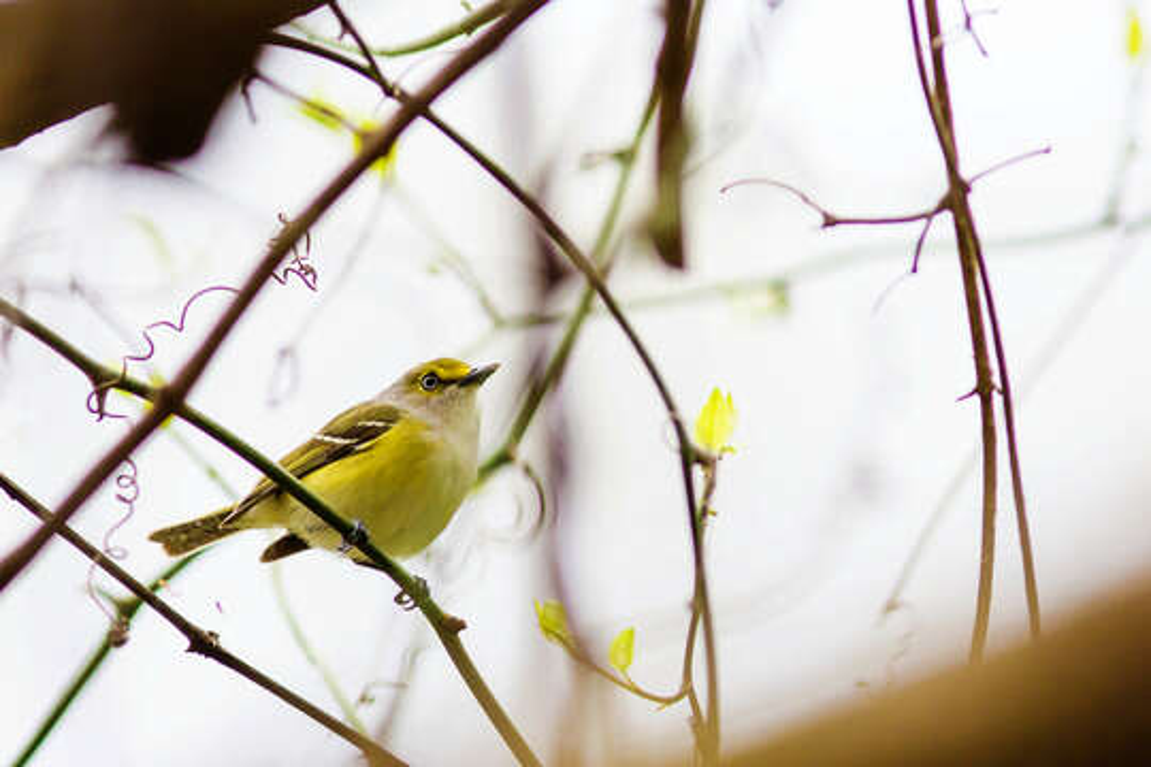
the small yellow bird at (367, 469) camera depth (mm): 592
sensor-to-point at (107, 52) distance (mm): 357
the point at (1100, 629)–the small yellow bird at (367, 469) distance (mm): 352
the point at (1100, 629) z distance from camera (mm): 266
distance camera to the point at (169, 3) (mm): 356
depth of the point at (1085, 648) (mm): 266
